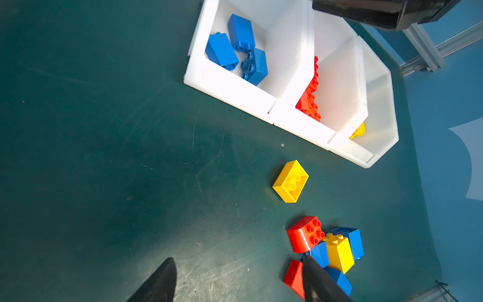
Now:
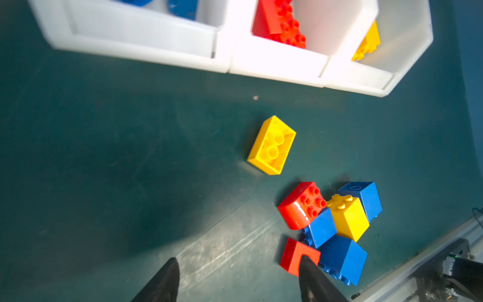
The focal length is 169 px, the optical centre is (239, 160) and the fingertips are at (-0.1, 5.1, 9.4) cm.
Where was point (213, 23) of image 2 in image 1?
[274, 95]
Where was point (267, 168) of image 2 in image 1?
[287, 195]
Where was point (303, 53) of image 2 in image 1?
[321, 125]
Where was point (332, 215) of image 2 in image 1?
[326, 248]
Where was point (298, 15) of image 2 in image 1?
[317, 102]
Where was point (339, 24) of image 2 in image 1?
[344, 114]
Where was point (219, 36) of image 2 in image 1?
[276, 103]
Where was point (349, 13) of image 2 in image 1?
[351, 110]
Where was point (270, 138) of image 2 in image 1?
[292, 175]
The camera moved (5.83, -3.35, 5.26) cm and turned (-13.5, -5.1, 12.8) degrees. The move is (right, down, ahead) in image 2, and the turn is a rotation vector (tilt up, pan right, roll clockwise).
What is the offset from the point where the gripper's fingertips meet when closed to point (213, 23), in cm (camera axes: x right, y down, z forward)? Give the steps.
Same point in image 1: (274, 95)
Lens distortion: small
With the camera's turn undone = (274, 95) rotated by (13.5, 5.1, -12.8) degrees = (273, 32)
Disparity in x = 273 − 213 = 60 px
Pixels from centre = 273 − 239 = 34 px
Depth = (focal length × move right − pixels from centre × move ahead) / disparity = (169 × 5.83 − 34 × 5.26) / 60 = (985.27 − 178.84) / 60 = 806.43 / 60 = 13.4 cm
Right of the camera ≈ -2.0 cm
Down from the camera ≈ -10.1 cm
Offset = (right, down, depth) − fingertips = (-2.0, -10.1, 13.4) − (-0.1, 5.1, 9.4) = (-1.9, -15.2, 4.0) cm
Between the fingers? no
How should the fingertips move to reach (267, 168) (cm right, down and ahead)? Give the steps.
Same point in image 1: (287, 195)
Lens distortion: small
With the camera's turn undone = (287, 195) rotated by (13.5, 5.1, -12.8) degrees = (305, 142)
Disparity in x = 305 − 267 = 38 px
Pixels from centre = 305 − 239 = 66 px
Depth = (focal length × move right − pixels from centre × move ahead) / disparity = (169 × 5.83 − 66 × 5.26) / 38 = (985.27 − 347.16) / 38 = 638.11 / 38 = 16.8 cm
Right of the camera = (x − centre x) × depth / focal length = (267 − 239) × 16.8 / 169 = 2.8 cm
Down from the camera = (y − centre y) × depth / focal length = (168 − 160) × 16.8 / 169 = 0.8 cm
Offset = (right, down, depth) − fingertips = (2.8, 0.8, 16.8) − (-0.1, 5.1, 9.4) = (2.9, -4.3, 7.4) cm
Between the fingers? no
